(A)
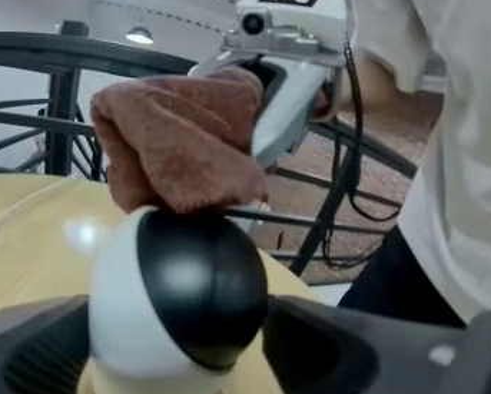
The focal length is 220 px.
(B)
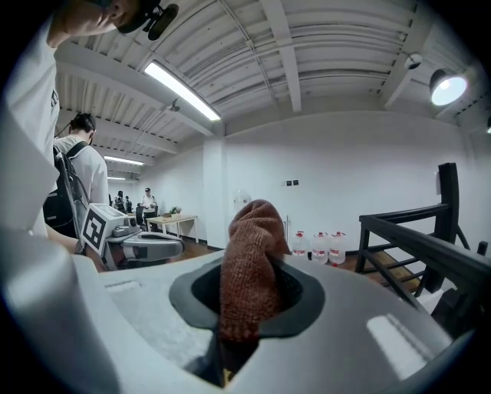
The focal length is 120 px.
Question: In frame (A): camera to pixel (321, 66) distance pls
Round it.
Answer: That's 15 cm.

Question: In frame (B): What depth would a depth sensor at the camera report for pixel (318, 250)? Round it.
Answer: 154 cm from the camera.

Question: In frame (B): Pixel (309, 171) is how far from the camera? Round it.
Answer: 177 cm or so.

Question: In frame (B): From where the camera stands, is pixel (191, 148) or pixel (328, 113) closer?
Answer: Pixel (328, 113) is nearer the lens.

